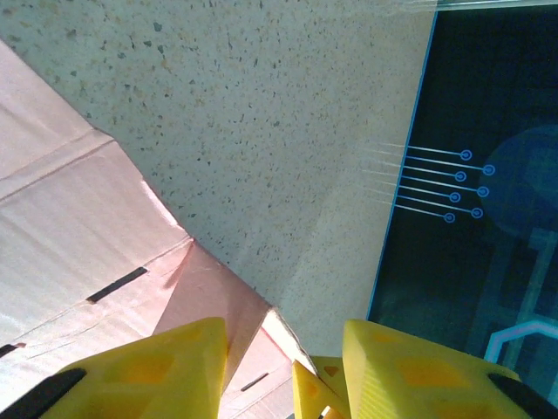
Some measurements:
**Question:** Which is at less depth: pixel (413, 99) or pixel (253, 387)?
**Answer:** Should be pixel (253, 387).

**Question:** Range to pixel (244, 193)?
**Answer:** About 23.0 centimeters.

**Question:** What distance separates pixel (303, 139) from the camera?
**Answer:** Roughly 28.0 centimeters.

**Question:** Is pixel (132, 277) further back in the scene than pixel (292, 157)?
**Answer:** No.

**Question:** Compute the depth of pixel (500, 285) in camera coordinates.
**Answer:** Roughly 56.0 centimeters.

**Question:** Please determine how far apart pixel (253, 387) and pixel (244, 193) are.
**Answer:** Somewhere around 12.5 centimeters.

